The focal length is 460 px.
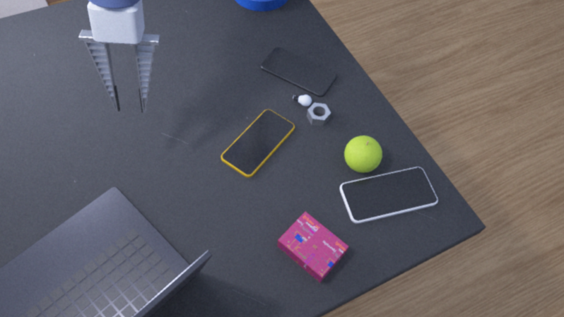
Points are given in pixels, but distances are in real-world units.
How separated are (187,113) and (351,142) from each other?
31.7 centimetres

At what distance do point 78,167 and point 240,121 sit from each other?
29.8cm

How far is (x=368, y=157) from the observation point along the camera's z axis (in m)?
0.782

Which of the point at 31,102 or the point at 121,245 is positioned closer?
the point at 121,245

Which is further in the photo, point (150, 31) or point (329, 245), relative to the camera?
point (150, 31)

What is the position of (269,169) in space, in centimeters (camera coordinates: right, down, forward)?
(-2.2, 1.9, 82.2)

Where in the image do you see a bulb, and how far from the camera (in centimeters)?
[302, 99], 88.7 centimeters

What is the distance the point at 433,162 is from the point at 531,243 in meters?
0.826

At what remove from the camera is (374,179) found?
0.812 meters

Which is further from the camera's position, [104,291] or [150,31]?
[150,31]

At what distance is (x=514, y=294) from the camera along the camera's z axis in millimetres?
1354

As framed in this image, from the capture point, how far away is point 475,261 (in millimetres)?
1403

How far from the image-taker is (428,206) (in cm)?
79.5

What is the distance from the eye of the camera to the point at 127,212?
751mm

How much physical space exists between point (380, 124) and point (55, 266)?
2.011 feet

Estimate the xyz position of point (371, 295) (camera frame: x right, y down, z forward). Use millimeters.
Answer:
(261, 400, 1331)

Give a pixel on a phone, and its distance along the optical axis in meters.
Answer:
[387,195], 0.797 meters

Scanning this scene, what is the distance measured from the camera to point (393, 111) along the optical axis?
0.906m

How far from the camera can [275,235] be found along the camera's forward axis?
756 mm
